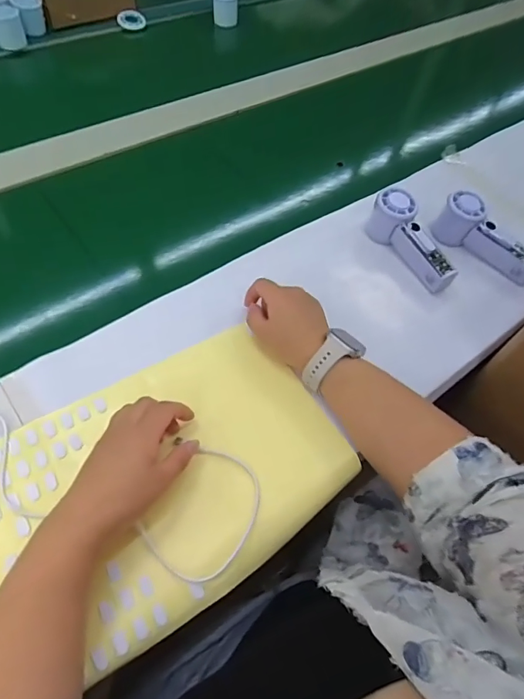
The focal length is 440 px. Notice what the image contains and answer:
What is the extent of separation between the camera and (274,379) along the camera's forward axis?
488 millimetres

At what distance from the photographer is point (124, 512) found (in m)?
0.348

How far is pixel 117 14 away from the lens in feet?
3.155

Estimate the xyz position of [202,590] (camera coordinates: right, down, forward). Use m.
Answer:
(-0.051, 0.209, 0.380)

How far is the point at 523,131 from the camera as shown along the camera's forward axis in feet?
3.576

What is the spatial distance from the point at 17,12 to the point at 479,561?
45.34 inches

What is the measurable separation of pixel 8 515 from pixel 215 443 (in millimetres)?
195

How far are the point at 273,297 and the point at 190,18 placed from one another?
0.889 metres

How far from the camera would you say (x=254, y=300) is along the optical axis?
52.5cm

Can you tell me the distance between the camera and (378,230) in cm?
61.8

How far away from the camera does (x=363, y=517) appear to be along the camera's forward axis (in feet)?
1.827

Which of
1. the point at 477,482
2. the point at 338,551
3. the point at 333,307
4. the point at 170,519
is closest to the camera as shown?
the point at 477,482

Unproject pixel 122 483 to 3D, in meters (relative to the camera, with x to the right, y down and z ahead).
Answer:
(-0.112, 0.108, 0.353)

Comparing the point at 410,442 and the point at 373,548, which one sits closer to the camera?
the point at 410,442

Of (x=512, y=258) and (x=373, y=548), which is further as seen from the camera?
(x=512, y=258)

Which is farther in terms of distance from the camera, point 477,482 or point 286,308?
point 286,308

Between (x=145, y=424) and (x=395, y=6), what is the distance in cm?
199.3

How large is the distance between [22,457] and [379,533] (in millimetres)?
414

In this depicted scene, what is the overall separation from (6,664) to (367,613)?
233mm

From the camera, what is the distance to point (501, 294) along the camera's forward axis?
606 millimetres

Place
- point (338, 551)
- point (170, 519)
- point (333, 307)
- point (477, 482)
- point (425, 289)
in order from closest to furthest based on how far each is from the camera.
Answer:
point (477, 482)
point (170, 519)
point (338, 551)
point (425, 289)
point (333, 307)

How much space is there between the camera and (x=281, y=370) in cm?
49.4

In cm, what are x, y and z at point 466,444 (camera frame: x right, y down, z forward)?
(18.3, 8.5, 38.9)
